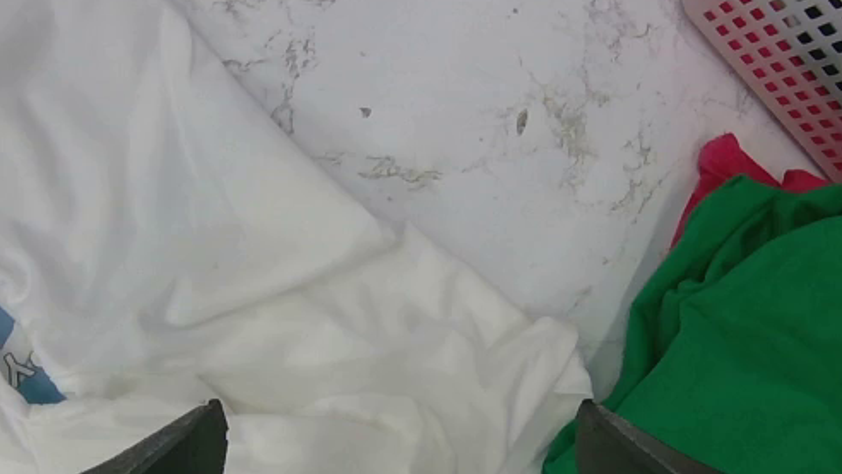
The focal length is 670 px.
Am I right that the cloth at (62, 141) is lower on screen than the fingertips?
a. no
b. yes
a
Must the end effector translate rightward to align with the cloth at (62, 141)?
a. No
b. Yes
a
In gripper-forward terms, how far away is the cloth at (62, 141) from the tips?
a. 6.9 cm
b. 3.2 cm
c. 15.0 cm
c
